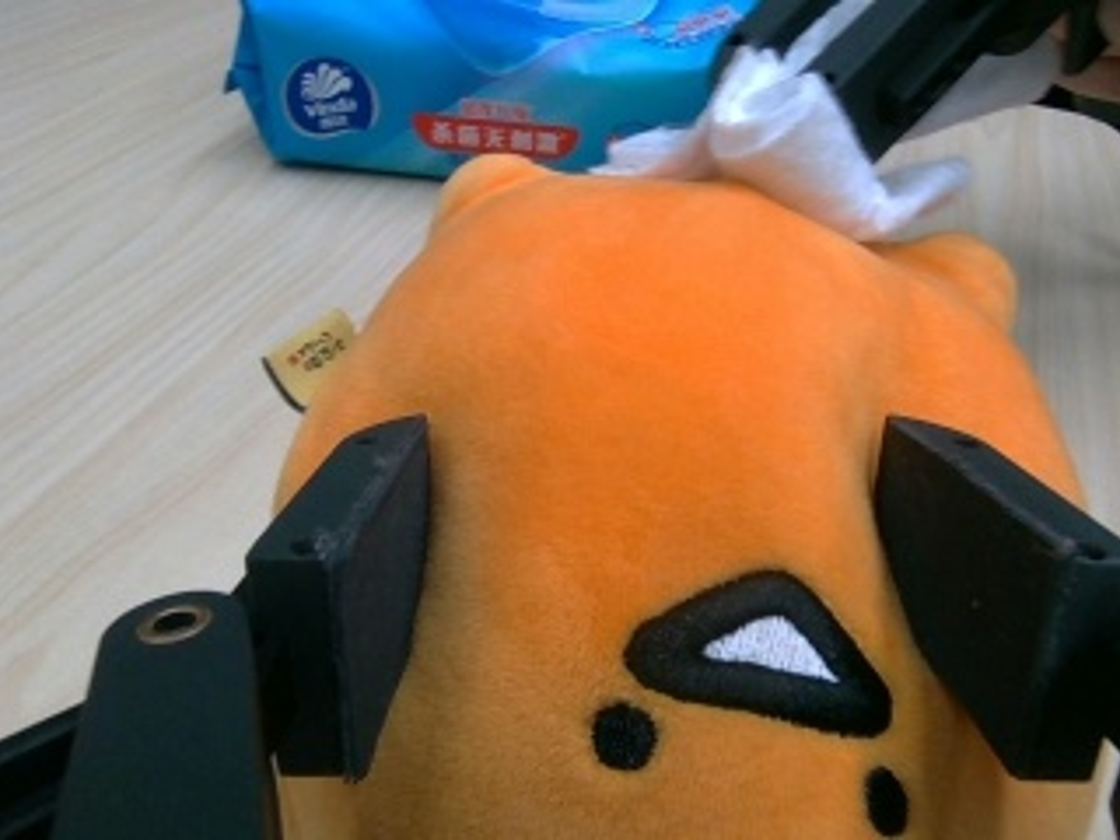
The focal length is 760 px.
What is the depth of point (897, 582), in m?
0.085
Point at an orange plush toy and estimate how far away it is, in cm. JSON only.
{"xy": [670, 474], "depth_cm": 8.1}
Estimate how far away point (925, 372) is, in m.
0.100
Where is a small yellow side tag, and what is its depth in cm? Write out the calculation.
Pixel: (313, 355)
Edge pixels: (277, 389), (349, 317)
Size in the image = √((349 − 277)² + (389 − 317)²) = 102 px
True size ≈ 1.5 cm
Depth = focal length × true size ÷ size in the image = 760 × 1.5 ÷ 102 = 11.2 cm
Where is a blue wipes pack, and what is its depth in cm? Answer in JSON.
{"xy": [477, 82], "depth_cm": 26.8}
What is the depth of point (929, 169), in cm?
13.1
